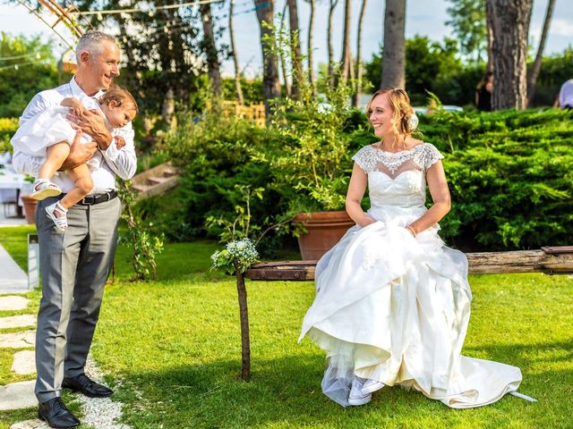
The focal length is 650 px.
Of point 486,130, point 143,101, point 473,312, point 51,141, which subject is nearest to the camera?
point 51,141

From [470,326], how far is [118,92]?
3.35m

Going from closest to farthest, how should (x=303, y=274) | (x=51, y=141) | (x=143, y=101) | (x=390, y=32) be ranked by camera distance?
(x=51, y=141), (x=303, y=274), (x=390, y=32), (x=143, y=101)

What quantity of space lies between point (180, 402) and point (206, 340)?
125 cm

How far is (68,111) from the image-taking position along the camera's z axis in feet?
11.4

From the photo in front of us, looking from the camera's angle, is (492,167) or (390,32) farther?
(390,32)

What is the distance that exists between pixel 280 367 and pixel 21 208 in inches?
495

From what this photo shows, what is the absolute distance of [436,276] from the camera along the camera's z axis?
146 inches

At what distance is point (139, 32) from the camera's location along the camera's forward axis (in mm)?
15250

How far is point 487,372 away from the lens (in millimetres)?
3918

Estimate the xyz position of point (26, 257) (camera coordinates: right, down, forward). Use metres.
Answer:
(-3.60, 0.60, 9.02)

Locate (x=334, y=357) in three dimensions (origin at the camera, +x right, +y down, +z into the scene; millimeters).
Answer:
(271, 807, 3678)

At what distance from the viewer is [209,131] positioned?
11.5m

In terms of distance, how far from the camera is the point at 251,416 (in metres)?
3.55

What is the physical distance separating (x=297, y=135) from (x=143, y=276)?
251 cm

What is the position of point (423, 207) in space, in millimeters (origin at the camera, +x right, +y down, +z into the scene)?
(860, -42, 4074)

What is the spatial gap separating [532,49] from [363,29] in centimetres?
2573

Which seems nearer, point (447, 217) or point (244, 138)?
point (447, 217)

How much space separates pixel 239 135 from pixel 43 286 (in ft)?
24.1

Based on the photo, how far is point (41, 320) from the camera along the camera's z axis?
3512 millimetres

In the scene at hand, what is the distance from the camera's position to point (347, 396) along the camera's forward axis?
147 inches

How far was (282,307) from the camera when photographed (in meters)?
5.98
